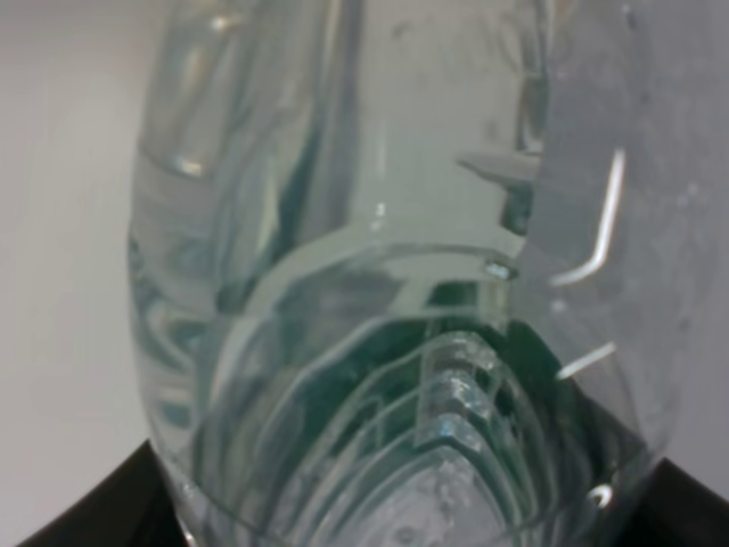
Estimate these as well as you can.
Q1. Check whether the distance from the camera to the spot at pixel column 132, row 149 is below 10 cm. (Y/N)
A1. N.

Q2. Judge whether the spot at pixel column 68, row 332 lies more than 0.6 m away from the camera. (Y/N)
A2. N.

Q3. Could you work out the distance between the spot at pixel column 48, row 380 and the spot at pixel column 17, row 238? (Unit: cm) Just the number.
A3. 5.6

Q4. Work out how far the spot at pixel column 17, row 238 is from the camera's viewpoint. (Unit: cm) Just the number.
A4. 21.5

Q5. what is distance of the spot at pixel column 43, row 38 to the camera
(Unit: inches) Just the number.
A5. 7.6

